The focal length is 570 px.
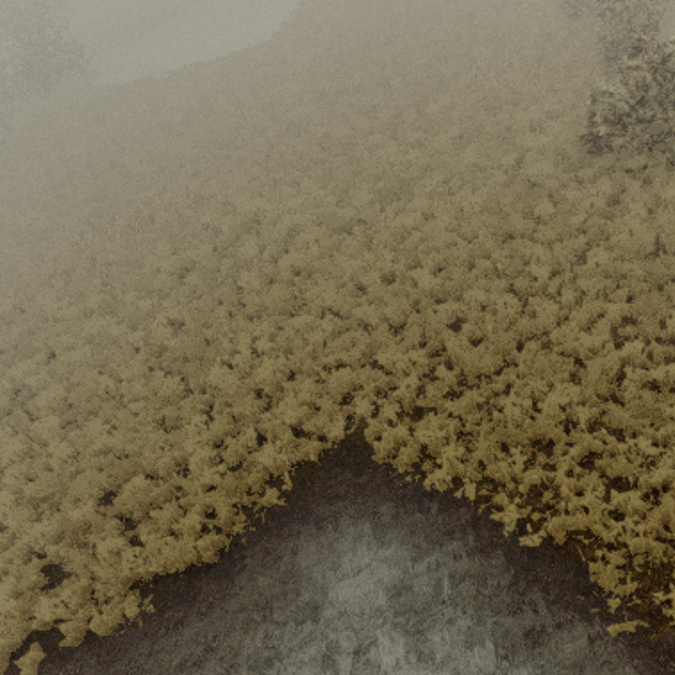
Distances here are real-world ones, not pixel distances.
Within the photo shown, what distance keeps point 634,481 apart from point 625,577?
1.57 m

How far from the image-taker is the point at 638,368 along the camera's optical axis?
30.7 feet

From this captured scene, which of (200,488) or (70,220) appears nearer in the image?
(200,488)

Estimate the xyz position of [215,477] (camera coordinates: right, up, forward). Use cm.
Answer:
(-221, -264, 1126)

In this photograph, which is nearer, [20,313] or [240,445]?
[240,445]

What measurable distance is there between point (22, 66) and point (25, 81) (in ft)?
10.2

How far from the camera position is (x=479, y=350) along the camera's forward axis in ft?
36.7

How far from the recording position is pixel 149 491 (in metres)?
11.8

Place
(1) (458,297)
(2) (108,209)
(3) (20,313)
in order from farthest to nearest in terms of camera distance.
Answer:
(2) (108,209)
(3) (20,313)
(1) (458,297)

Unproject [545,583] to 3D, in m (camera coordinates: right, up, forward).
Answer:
(3.04, -3.58, 7.93)

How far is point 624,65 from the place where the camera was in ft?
42.4

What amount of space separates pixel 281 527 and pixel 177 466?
316cm

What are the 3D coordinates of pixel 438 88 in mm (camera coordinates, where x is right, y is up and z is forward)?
(4160, 10066, 22752)

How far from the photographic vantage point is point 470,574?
27.9 feet

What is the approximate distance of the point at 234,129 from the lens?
89.1 feet

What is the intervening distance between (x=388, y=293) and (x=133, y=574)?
7.70 metres

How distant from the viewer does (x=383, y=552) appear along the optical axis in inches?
370

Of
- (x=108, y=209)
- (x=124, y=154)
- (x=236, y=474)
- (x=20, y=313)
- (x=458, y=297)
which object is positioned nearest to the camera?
(x=236, y=474)

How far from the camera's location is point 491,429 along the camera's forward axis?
10.1 metres

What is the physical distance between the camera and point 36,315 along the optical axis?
66.4 ft

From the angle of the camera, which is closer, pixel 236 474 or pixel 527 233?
pixel 236 474

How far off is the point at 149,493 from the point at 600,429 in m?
8.63

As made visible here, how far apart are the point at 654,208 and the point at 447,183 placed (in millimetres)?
6538
